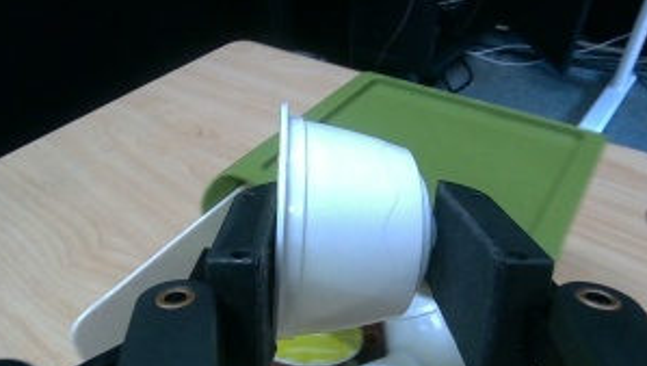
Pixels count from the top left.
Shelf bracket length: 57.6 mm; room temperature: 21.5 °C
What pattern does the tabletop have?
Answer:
Light wood grain
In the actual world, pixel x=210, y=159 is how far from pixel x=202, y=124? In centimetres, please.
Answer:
6.6
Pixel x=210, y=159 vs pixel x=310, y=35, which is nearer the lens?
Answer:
pixel x=210, y=159
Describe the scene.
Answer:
Two black gripper jaws hold a white, cup-shaped item on its side above a white container with more items in it. Behind it, a green tray-like object with a raised rim rests on a wooden table. The background is dark, with some cables on the floor.
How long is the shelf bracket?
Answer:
The shelf bracket is 57.6 mm long.
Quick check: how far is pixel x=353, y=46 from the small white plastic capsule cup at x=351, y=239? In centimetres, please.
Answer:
169.9
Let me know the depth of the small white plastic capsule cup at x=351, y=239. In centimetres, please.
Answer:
8.7
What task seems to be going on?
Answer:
A gripper is picking up or moving a small white capsule-shaped cup over a container on a table.
